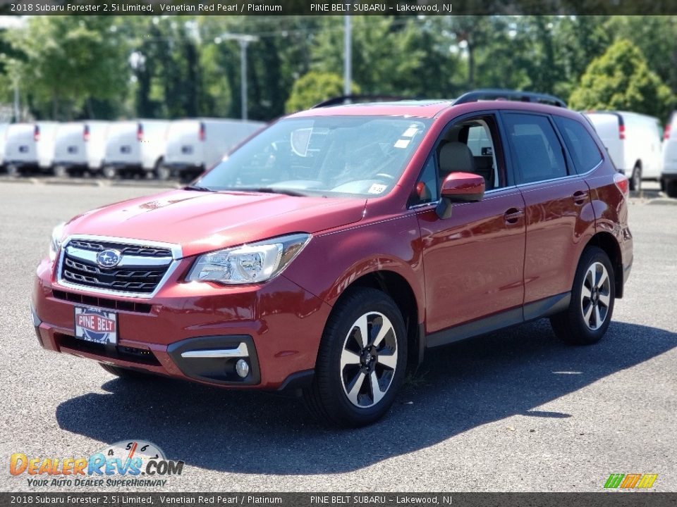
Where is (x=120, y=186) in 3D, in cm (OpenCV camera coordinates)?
(-627, -192, 2733)

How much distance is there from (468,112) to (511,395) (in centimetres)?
184

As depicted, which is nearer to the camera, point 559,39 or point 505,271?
point 505,271

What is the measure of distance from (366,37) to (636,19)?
1760 centimetres

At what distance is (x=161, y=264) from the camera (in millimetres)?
4727

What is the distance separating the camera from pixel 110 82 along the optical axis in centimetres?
5128

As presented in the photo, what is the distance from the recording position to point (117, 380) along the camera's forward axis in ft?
19.7

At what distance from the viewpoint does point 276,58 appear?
76.3 m

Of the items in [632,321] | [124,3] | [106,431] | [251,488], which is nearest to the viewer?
[251,488]

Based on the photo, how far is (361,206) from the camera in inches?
205

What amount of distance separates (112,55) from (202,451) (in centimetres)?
4907

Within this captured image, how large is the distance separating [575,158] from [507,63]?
59576 millimetres

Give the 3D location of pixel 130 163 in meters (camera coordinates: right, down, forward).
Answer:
(-6.40, -2.78, 29.17)

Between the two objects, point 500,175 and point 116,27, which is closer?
point 500,175

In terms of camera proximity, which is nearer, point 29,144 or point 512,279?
point 512,279

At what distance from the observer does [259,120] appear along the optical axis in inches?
3123

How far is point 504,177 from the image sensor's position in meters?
6.33

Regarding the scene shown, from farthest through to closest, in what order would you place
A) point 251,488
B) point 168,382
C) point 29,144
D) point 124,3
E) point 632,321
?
point 124,3
point 29,144
point 632,321
point 168,382
point 251,488

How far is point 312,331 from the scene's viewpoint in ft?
15.7

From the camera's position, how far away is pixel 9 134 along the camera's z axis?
1250 inches

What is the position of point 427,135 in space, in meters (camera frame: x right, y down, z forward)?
(0.54, -0.72, 5.78)

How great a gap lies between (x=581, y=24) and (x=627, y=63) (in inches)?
896

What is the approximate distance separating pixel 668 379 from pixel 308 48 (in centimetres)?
7249
